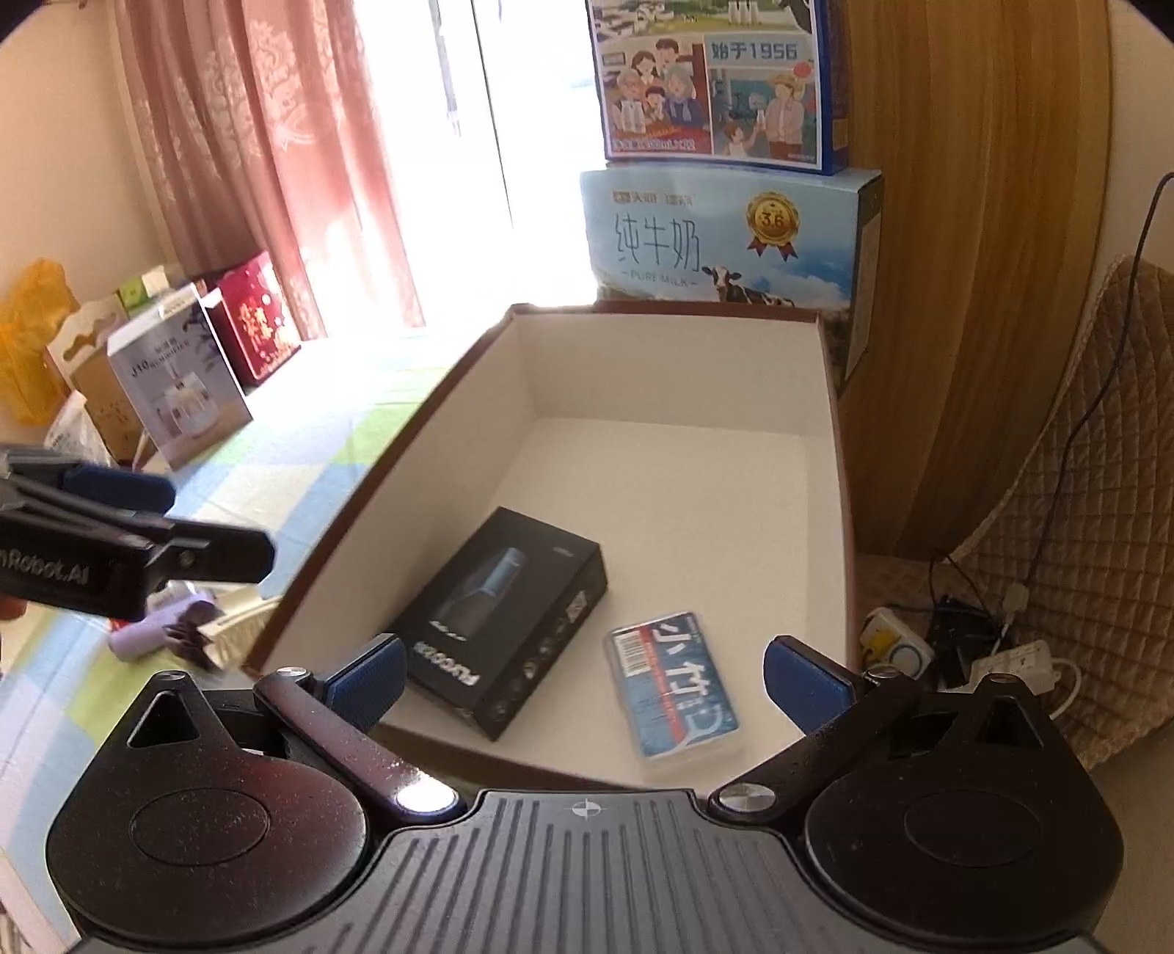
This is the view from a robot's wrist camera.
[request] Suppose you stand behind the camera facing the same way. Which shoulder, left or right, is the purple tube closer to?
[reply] Left
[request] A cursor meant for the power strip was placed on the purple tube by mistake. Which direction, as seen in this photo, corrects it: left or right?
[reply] Right
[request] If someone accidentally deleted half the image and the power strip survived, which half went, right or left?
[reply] Left
